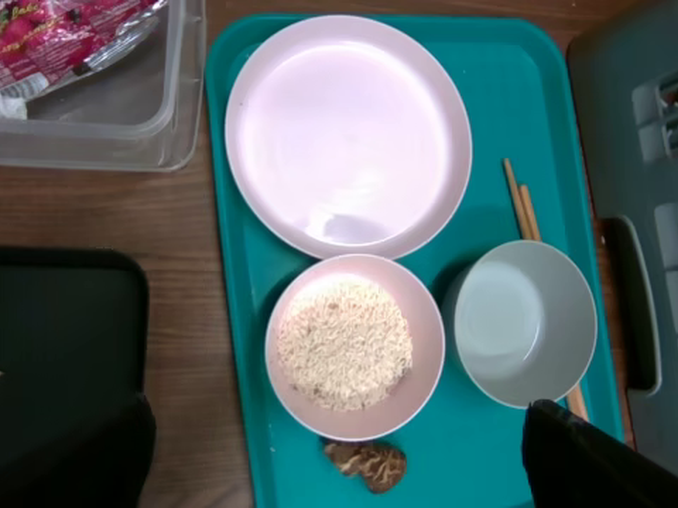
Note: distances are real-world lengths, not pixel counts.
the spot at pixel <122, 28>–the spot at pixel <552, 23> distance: 36.4 centimeters
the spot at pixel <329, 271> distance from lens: 32.0 centimeters
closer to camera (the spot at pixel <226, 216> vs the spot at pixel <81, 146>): the spot at pixel <81, 146>
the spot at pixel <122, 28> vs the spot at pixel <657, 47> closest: the spot at pixel <122, 28>
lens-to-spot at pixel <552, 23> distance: 41.7 centimeters
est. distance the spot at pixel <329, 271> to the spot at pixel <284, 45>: 16.8 centimeters
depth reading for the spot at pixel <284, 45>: 33.5 centimeters
